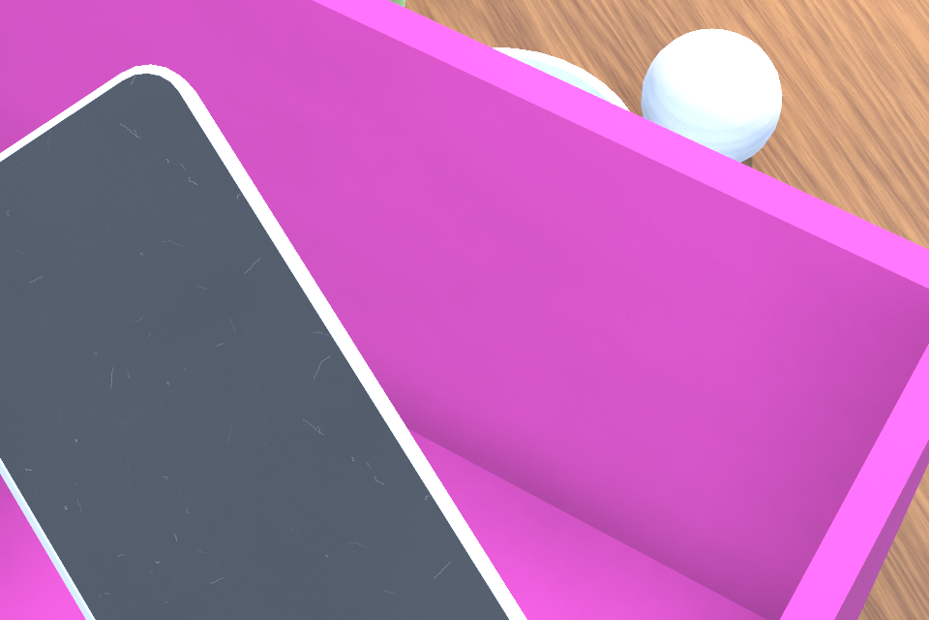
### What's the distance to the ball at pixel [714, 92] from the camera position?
519 millimeters.

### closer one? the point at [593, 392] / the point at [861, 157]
The nearer one is the point at [593, 392].

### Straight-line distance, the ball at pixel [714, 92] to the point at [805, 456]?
It's about 150 millimeters.

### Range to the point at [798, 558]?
438 millimeters from the camera.

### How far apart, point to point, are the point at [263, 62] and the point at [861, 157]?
~225 millimeters

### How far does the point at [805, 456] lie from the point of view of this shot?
Approximately 399 millimeters.

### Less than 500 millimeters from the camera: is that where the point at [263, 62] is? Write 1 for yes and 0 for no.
1

